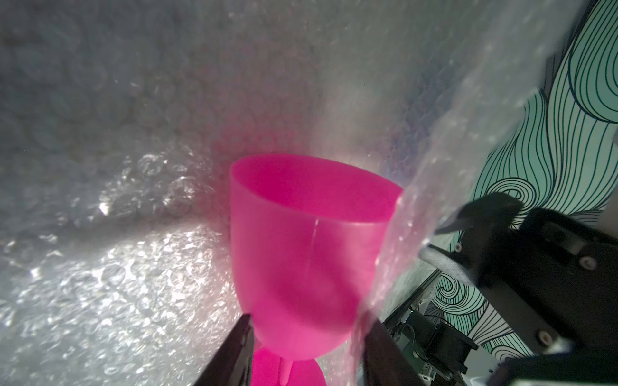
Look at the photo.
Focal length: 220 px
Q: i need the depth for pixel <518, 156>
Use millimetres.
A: About 560mm from the camera.
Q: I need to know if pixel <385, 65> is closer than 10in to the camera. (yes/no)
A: yes
